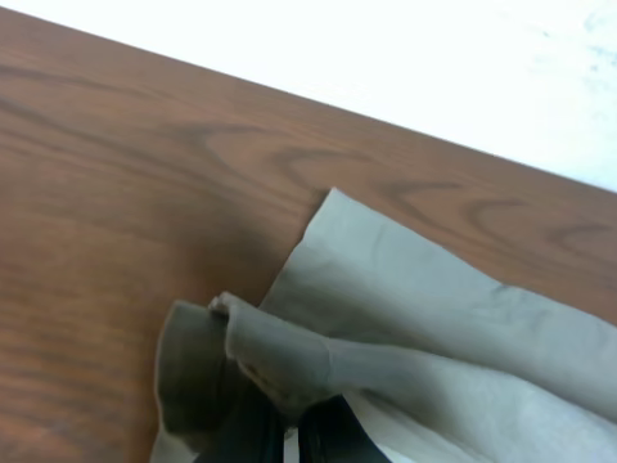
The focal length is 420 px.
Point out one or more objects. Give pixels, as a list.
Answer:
- fabric (301, 360)

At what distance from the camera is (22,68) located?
1.113 feet

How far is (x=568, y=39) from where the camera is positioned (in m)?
0.379

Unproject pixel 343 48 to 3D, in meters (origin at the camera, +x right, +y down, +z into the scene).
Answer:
(0.033, -0.172, 0.393)

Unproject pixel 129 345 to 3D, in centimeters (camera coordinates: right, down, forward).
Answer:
(-11.2, 7.1, 25.5)

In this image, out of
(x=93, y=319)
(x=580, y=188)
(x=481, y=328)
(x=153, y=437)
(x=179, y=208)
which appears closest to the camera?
(x=153, y=437)

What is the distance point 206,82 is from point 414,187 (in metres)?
0.233

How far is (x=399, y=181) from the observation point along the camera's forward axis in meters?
0.425

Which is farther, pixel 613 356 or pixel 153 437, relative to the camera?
pixel 613 356

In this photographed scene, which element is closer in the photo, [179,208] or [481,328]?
[179,208]

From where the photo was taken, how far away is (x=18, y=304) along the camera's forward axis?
0.803 ft

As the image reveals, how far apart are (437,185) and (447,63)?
12.0cm

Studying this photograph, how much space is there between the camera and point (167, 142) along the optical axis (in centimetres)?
35.1

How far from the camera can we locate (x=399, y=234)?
1.263ft

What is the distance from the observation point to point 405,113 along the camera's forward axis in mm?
452

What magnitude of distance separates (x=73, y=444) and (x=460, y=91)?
43.3cm

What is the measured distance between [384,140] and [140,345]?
1.048 feet

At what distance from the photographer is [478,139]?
1.564 ft
